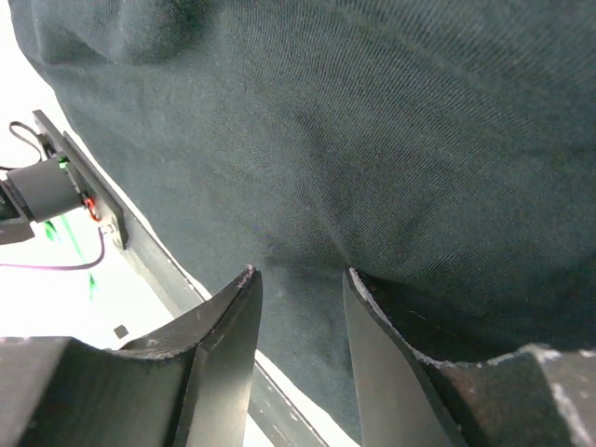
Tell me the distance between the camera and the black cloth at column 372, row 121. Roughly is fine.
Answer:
It's roughly 4 inches from the lens.
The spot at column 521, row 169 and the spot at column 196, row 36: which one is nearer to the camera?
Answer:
Looks like the spot at column 521, row 169.
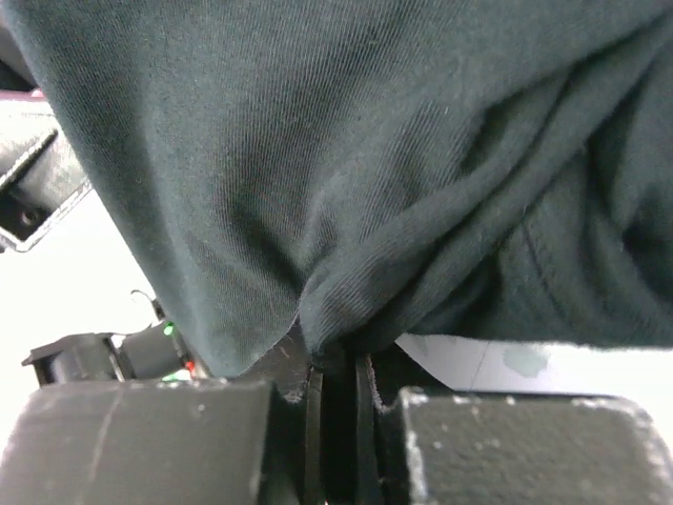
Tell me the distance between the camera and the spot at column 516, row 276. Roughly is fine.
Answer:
It's roughly 4 inches from the lens.
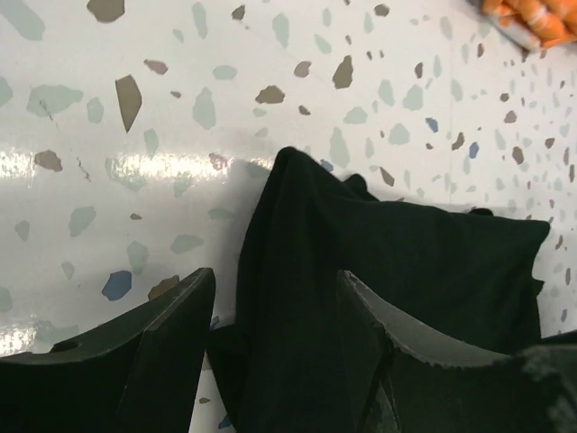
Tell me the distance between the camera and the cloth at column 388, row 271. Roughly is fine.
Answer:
It's roughly 9 inches from the lens.
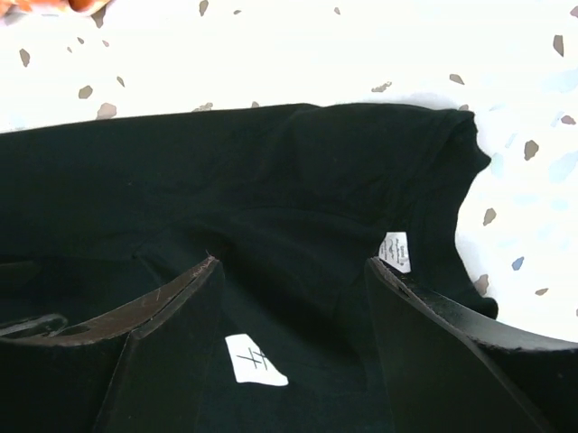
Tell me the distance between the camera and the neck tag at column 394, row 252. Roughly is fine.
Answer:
It's roughly 10 inches from the lens.
